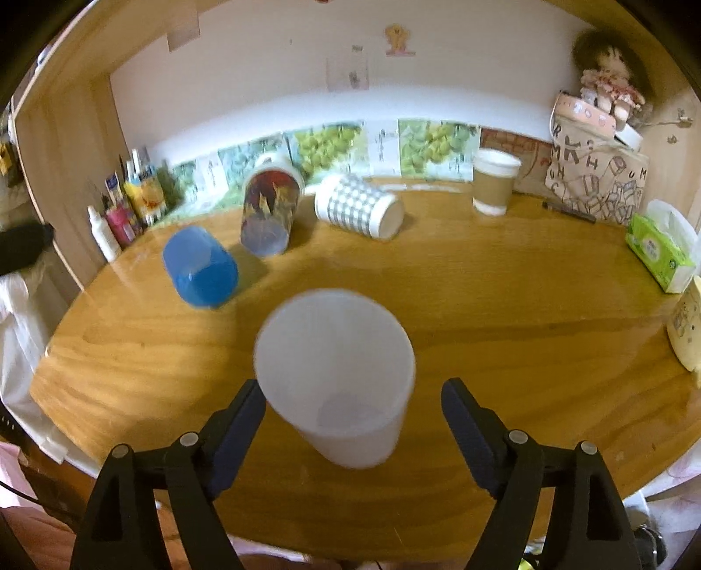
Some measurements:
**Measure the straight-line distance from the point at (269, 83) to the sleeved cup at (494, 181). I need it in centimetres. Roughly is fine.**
Roughly 41 cm in a straight line.

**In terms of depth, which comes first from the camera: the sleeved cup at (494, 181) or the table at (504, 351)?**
The nearer one is the table.

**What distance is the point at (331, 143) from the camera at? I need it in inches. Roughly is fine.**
17 in.

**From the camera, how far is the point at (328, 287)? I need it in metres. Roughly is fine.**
Approximately 0.26 m.

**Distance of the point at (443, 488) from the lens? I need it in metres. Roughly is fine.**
The depth is 0.13 m.

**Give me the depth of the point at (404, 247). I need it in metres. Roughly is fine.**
Around 0.29 m.

